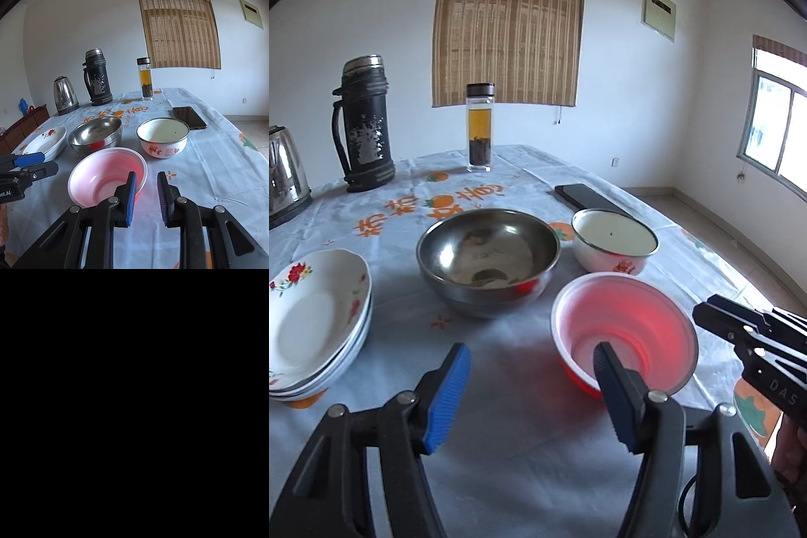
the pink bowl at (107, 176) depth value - 0.21 metres.
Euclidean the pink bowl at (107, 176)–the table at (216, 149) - 0.24 metres.
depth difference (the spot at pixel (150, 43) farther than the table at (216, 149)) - 1.32 metres.
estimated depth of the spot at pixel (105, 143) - 0.24 metres.
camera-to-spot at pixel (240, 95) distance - 1.64 metres.
